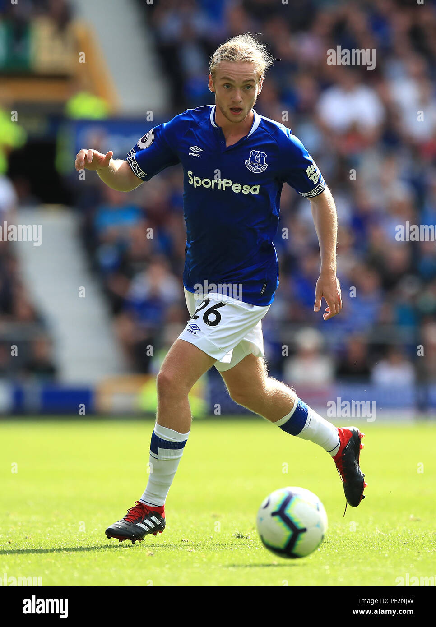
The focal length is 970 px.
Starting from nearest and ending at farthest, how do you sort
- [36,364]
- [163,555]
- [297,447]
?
[163,555] < [297,447] < [36,364]

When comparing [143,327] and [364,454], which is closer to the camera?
[364,454]

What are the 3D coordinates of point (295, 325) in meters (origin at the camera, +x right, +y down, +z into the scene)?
(1.42, 0.23, 17.72)

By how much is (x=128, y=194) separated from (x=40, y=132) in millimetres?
5200

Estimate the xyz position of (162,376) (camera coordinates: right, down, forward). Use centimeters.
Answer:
(-33, 37, 578)

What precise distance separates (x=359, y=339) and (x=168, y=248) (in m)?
4.12

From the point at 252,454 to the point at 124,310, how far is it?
23.2ft

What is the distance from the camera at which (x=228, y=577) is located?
4.67m

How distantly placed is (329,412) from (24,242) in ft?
26.2

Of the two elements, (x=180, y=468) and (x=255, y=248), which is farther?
(x=180, y=468)

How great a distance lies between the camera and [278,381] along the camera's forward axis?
6.66m

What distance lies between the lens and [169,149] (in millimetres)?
6320

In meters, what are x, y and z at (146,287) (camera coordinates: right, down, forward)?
(-1.31, -0.48, 17.88)

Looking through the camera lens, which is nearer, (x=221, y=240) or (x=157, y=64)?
(x=221, y=240)

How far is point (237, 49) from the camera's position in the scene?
597cm

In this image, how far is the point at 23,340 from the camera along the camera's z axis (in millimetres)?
17094

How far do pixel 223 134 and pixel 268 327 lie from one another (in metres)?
11.5

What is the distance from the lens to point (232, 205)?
6113 millimetres

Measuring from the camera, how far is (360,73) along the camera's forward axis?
862 inches

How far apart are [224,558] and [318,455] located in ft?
24.7

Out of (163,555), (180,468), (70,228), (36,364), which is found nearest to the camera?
(163,555)

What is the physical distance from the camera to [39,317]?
17578mm

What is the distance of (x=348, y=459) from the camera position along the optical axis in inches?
264
